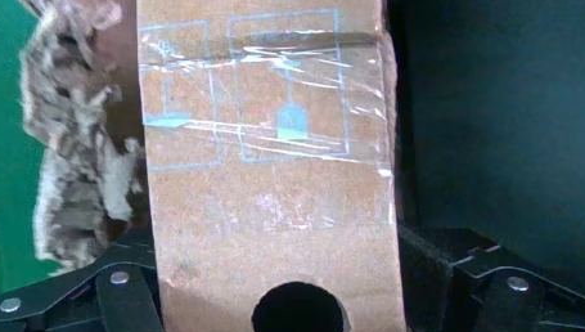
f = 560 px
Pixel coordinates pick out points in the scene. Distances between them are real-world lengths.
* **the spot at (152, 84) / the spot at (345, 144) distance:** 2 inches
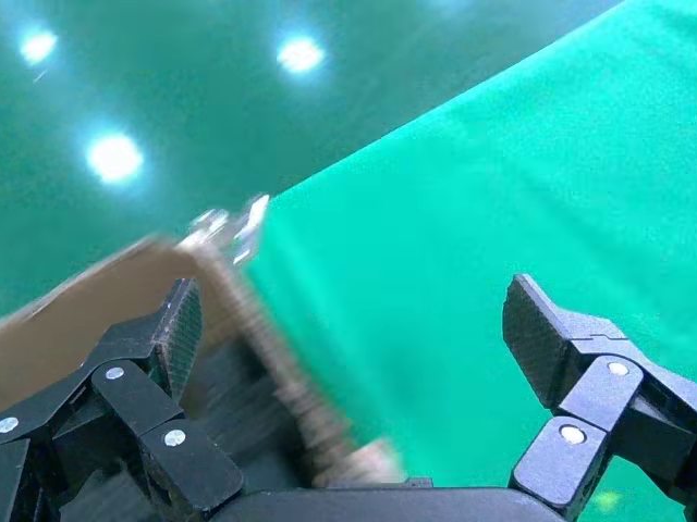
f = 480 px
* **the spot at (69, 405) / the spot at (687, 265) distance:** 20 inches
